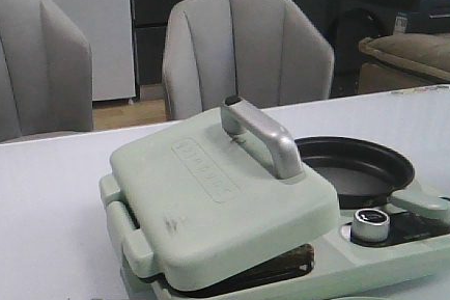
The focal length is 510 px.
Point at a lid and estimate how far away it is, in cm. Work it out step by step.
Location: (219, 201)
Edge pixels: (119, 235), (298, 159)
Span in the image = sqrt((298 - 119)^2 + (235 - 159)^2) = 194 px
Actual span ≈ 18.1 cm
Depth = focal length * actual span / span in the image = 510 * 18.1 / 194 = 47.6 cm
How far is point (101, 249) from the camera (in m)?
0.61
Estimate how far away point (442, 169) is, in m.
0.76
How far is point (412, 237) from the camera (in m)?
0.50
